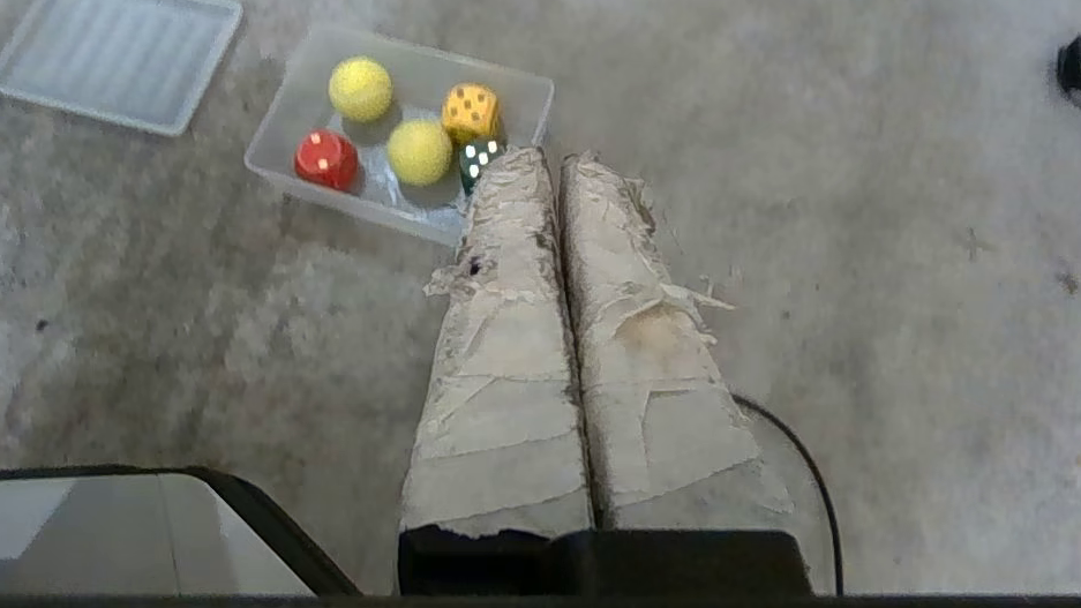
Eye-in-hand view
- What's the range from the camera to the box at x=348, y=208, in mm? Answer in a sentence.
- From the lens, the box at x=348, y=208 is about 767 mm away.
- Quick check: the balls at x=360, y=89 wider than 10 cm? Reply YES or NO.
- NO
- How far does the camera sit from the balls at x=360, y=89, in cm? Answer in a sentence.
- Along the camera's viewing axis, the balls at x=360, y=89 is 77.0 cm out.
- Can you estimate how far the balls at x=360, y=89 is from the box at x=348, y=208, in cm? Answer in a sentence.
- The distance separating the box at x=348, y=208 and the balls at x=360, y=89 is roughly 12.4 cm.
